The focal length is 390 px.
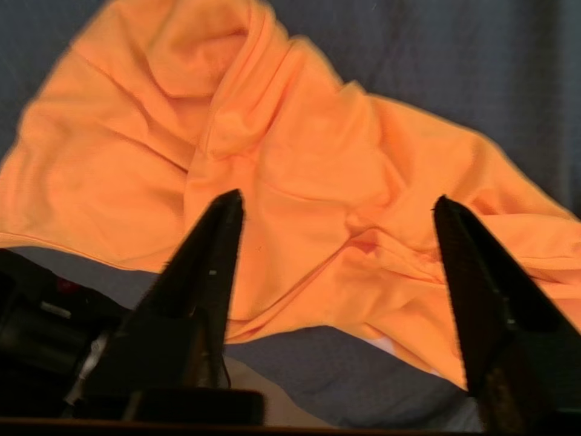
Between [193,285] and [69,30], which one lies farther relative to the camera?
[69,30]

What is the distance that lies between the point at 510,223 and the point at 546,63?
103mm

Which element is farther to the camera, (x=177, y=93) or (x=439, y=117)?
(x=439, y=117)

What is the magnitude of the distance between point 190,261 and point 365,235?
0.464 ft

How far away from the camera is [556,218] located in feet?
0.793

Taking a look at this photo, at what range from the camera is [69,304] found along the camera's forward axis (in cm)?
57.6

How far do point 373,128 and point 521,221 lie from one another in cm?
11.4

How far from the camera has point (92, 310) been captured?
0.581m

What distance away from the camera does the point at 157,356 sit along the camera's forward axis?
0.068 m

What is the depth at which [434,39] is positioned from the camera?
226 millimetres

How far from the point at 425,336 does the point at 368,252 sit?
0.242ft

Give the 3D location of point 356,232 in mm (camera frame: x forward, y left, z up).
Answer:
(215, -36, -8)

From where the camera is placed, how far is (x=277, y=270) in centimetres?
21.5

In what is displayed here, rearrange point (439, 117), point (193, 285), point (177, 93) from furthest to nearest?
point (439, 117)
point (177, 93)
point (193, 285)

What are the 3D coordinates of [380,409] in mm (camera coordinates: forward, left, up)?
(307, -71, -153)

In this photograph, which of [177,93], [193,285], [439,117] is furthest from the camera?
[439,117]

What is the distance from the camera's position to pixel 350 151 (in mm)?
197

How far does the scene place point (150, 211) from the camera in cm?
20.0

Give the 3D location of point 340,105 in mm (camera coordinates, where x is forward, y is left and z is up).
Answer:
(197, -25, 57)

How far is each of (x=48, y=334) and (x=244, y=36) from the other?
59.0 cm

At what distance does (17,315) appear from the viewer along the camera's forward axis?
0.583m

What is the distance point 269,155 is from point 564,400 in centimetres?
15.3
